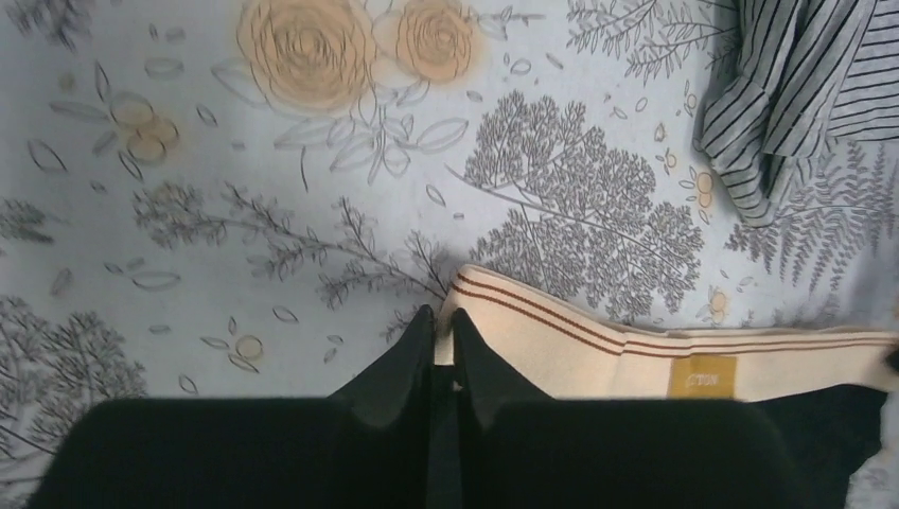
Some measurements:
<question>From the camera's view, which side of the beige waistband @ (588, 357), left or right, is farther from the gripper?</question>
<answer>Right</answer>
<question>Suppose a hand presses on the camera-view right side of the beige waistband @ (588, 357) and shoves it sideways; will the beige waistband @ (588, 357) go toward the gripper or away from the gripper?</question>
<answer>Toward the gripper</answer>
